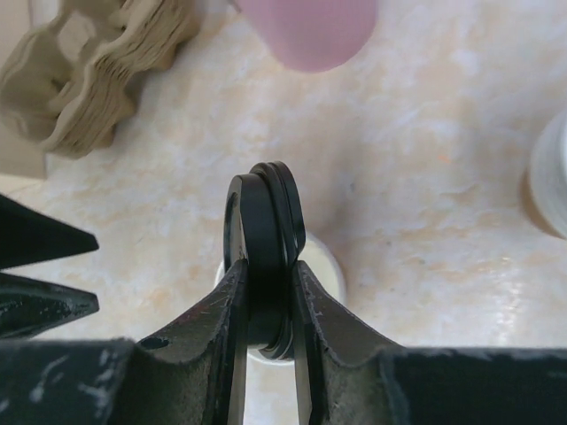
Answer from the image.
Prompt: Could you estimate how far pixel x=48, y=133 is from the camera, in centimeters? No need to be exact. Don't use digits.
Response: Thirty-six centimetres

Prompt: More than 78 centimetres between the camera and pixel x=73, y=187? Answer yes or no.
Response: No

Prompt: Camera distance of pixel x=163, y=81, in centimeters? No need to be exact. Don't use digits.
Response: Forty centimetres

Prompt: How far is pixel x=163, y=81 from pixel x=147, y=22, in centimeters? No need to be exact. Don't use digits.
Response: Eight centimetres

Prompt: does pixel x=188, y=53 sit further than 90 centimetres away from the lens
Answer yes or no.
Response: No

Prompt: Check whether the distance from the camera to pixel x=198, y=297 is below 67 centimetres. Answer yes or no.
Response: Yes

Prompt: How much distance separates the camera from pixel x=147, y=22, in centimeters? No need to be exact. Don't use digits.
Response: Thirty-two centimetres

